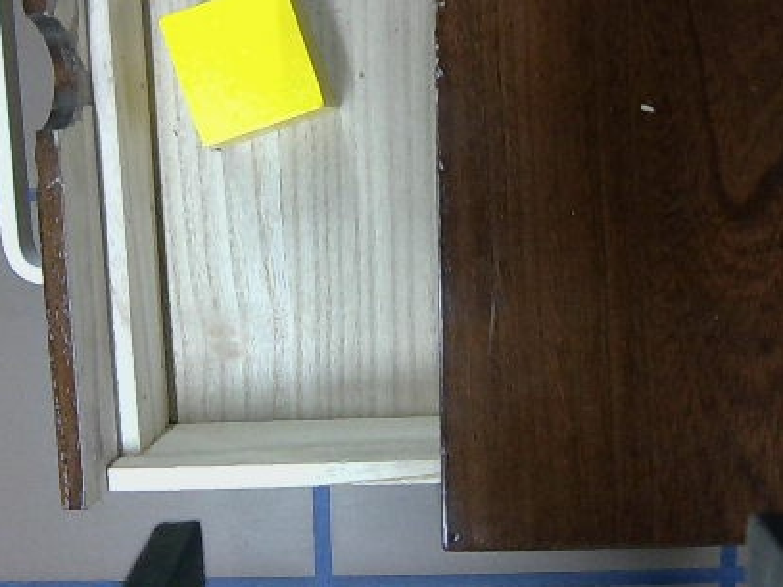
[INFO] left/right shift for the white handle at (8,187): 226 mm left
[INFO] the white handle at (8,187) offset from the jaw tips along pointing direction: 323 mm
[INFO] Tool tip up/down in camera frame to the white handle at (8,187): Up
